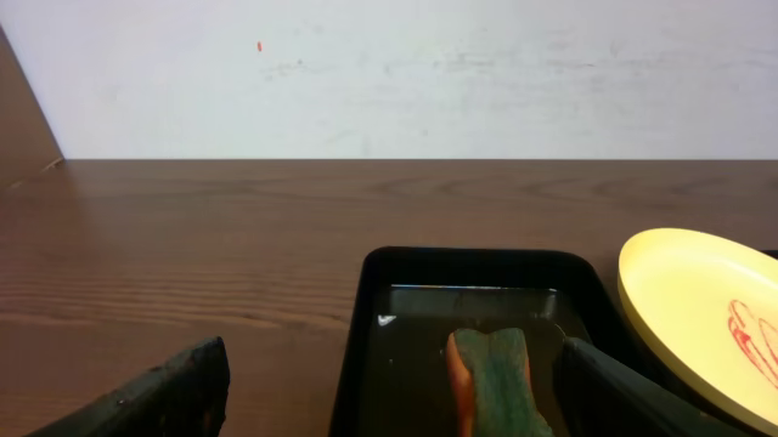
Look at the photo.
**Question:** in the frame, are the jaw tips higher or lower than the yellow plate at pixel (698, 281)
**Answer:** lower

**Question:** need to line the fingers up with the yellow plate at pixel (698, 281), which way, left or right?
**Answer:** right

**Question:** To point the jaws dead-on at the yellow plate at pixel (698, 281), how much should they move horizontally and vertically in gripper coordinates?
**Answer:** right 25.1 cm, down 11.4 cm

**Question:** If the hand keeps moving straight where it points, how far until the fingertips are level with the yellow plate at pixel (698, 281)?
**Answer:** 19.5 cm

